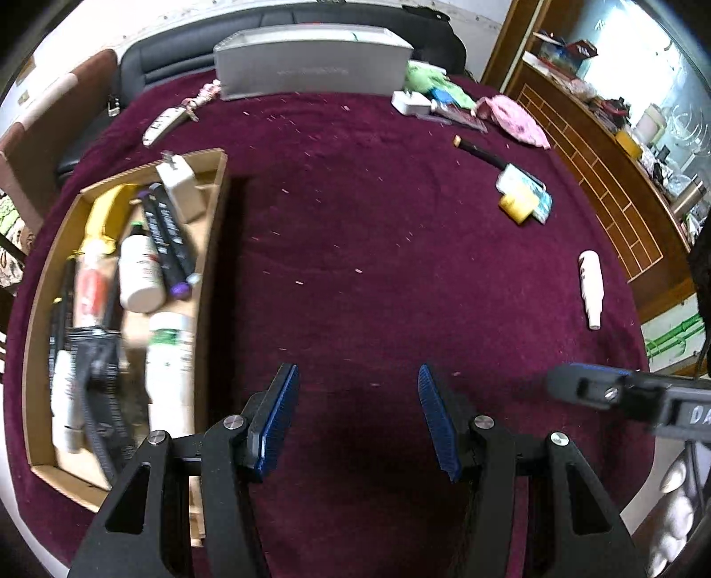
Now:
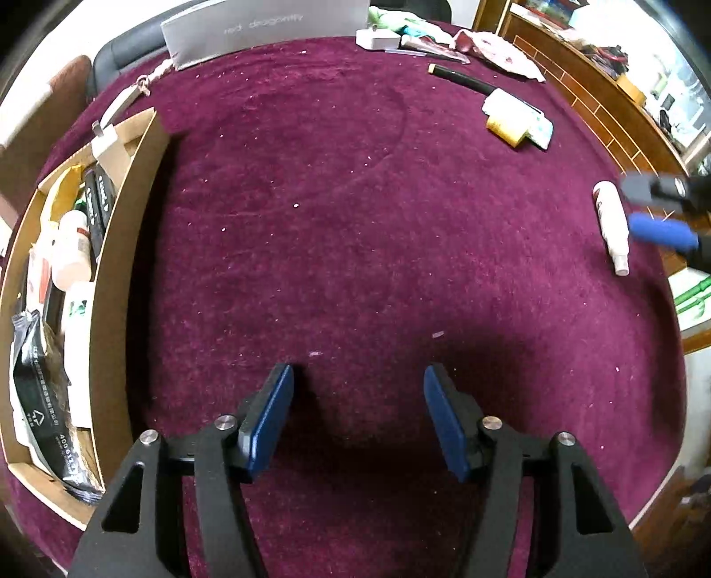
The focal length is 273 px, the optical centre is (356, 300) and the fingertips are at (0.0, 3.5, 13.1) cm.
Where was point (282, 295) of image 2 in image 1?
[350, 341]
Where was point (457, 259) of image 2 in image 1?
[471, 320]
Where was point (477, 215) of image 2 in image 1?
[487, 285]
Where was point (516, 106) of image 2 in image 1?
[523, 184]
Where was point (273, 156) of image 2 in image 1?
[334, 220]
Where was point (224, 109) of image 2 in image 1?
[284, 162]
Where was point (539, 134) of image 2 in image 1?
[540, 211]
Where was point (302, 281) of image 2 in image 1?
[365, 331]
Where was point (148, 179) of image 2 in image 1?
[220, 219]
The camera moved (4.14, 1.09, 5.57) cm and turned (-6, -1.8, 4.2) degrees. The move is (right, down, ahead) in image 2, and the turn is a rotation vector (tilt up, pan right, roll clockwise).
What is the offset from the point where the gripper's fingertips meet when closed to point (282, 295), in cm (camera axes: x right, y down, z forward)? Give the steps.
In image 1: (350, 341)
Lens distortion: small
Corrected for the turn = (350, 341) rotated by (6, 1.8, -4.2) degrees = (361, 312)
Disparity in x = 361 - 282 = 79 px
Pixels from centre = 361 - 356 = 5 px
Depth = (focal length * move right - pixels from centre * move ahead) / disparity = (273 * 4.14 - 5 * 5.57) / 79 = (1130.22 - 27.85) / 79 = 1102.37 / 79 = 14.0 cm
Right of the camera = (x - centre x) * depth / focal length = (282 - 356) * 14.0 / 273 = -3.8 cm
Down from the camera = (y - centre y) * depth / focal length = (295 - 300) * 14.0 / 273 = -0.3 cm
From the fingertips = (right, down, depth) - fingertips = (-3.8, -0.3, 14.0) - (0.0, 3.5, 13.1) = (-3.8, -3.8, 0.9) cm
If I closed now, would that point be between the fingertips? no
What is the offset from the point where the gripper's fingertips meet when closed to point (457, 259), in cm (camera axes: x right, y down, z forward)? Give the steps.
In image 1: (471, 320)
Lens distortion: too large to triangulate
Depth by eye: about 14.8 cm
Right of the camera: about 5.8 cm
Down from the camera: about -2.3 cm
From the fingertips = (right, down, depth) - fingertips = (5.8, -2.3, 14.8) - (0.0, 3.5, 13.1) = (5.8, -5.8, 1.7) cm
If I closed now, would that point be between the fingertips? no
